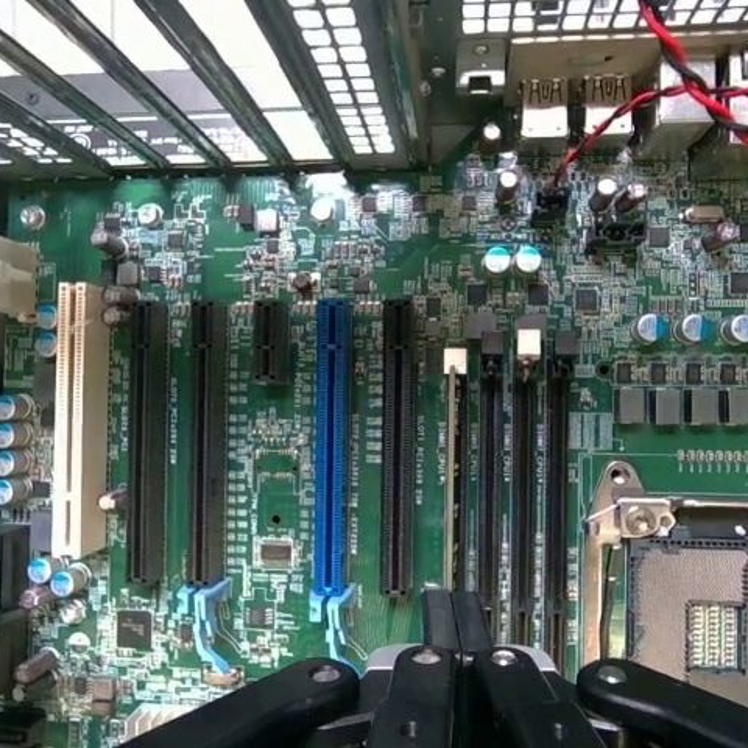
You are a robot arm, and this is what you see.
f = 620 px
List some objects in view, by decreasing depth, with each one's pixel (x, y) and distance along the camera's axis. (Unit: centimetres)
silver capacitor: [42, 661]; 19.8 cm
silver capacitor: [112, 245]; 19.7 cm
black PCIe slot: [148, 324]; 19.1 cm
black PCIe slot: [204, 560]; 19.1 cm
blue PCIe slot: [334, 317]; 18.9 cm
black RAM slot: [270, 317]; 18.9 cm
white PCI slot: [80, 460]; 18.8 cm
black PCIe slot: [524, 390]; 18.7 cm
black PCIe slot: [399, 359]; 18.5 cm
black PCIe slot: [558, 385]; 18.5 cm
black PCIe slot: [491, 376]; 18.5 cm
silver capacitor: [602, 197]; 17.9 cm
silver capacitor: [691, 329]; 17.8 cm
silver capacitor: [631, 197]; 17.7 cm
silver capacitor: [720, 236]; 17.6 cm

